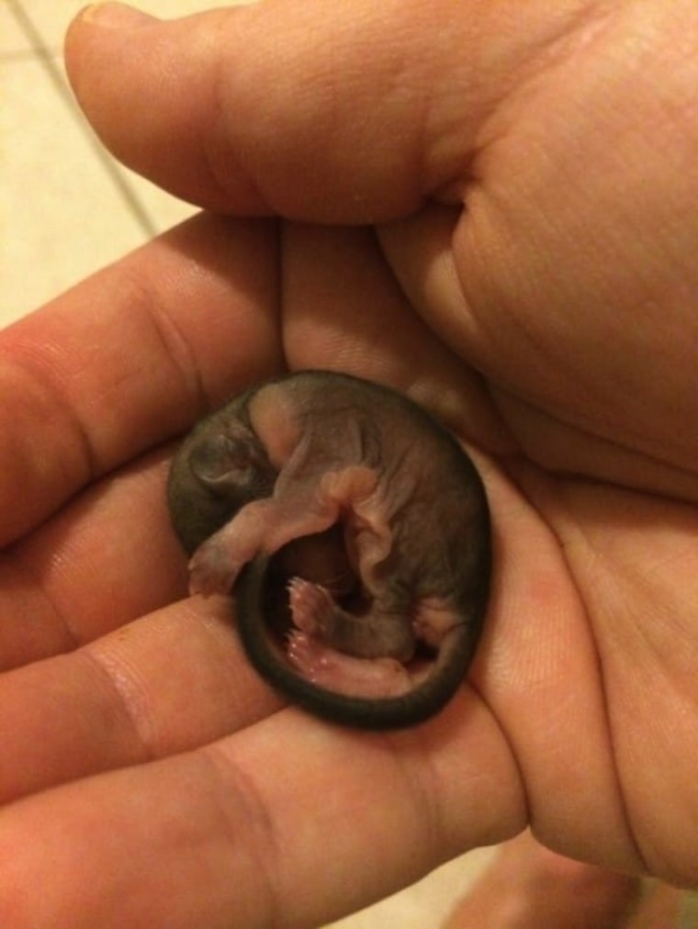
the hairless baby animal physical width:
3.9cm
